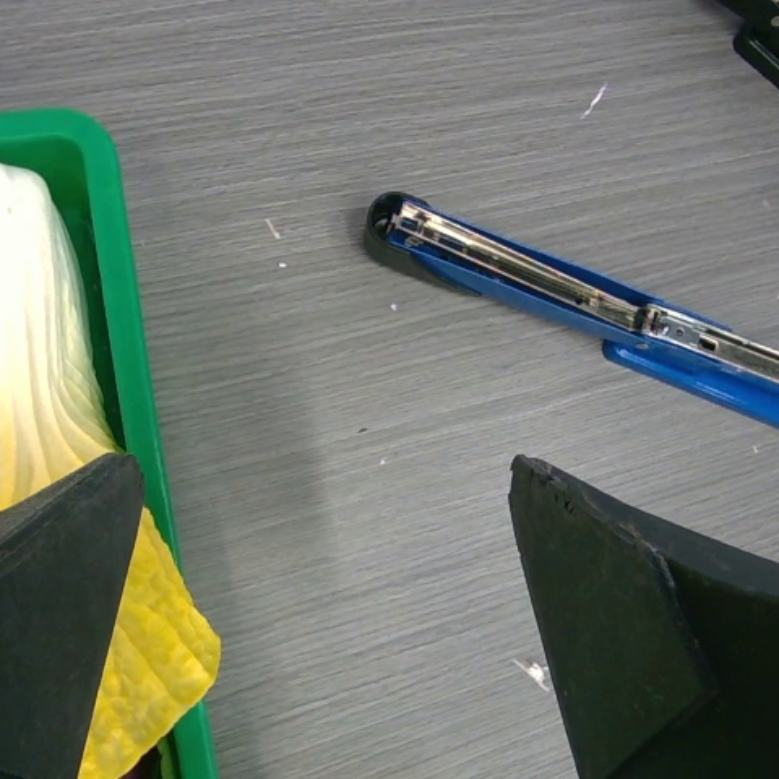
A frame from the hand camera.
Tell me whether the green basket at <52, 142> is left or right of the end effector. left
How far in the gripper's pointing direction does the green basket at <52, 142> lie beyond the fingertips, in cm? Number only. 12.9
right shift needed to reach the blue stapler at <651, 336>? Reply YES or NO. YES.
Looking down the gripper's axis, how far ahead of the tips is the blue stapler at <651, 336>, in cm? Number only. 12.9
